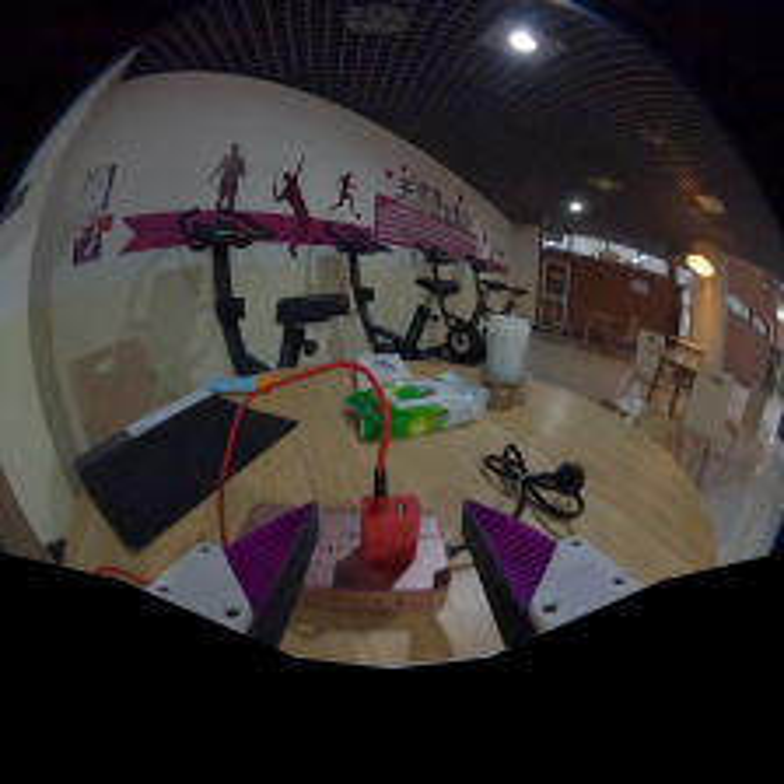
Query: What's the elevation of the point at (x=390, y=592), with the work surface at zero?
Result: Approximately 3.1 centimetres
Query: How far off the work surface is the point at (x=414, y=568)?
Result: Approximately 3.3 centimetres
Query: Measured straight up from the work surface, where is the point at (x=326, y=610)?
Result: Approximately 0.0 centimetres
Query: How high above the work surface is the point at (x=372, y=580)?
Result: Approximately 3.3 centimetres
